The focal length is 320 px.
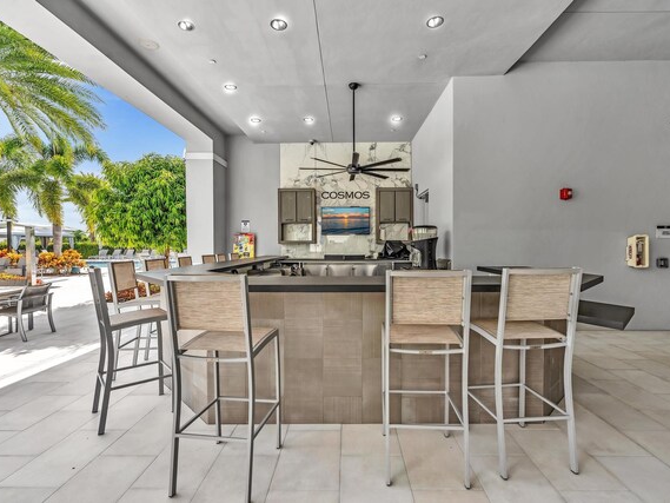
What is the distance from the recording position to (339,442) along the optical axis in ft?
6.43

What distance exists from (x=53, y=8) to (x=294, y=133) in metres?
3.75

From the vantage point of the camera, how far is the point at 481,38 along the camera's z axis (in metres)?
3.29

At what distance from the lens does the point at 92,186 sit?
1419cm

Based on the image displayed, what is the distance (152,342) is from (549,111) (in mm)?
5734

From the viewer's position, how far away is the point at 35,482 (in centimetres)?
166

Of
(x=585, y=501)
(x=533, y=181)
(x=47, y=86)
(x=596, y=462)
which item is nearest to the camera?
(x=585, y=501)

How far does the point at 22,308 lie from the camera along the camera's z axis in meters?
4.11

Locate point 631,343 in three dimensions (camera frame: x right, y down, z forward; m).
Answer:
(3.50, 1.08, 3.72)

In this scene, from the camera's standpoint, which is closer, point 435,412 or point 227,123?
point 435,412

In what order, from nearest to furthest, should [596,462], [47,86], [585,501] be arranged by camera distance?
[585,501] < [596,462] < [47,86]

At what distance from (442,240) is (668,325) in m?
3.11

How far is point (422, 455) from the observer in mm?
1826

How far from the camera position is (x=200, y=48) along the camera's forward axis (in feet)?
11.7

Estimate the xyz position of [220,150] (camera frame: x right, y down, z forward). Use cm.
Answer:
(-236, -210, 677)

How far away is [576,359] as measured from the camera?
3.25 meters

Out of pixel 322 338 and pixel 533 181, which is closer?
pixel 322 338

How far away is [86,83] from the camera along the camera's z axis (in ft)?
21.8

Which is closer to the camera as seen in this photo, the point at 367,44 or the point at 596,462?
the point at 596,462

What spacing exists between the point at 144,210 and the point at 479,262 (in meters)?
7.37

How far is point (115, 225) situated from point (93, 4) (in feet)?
18.0

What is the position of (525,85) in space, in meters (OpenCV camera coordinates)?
(2.45, -2.13, 4.08)

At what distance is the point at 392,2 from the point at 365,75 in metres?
1.25
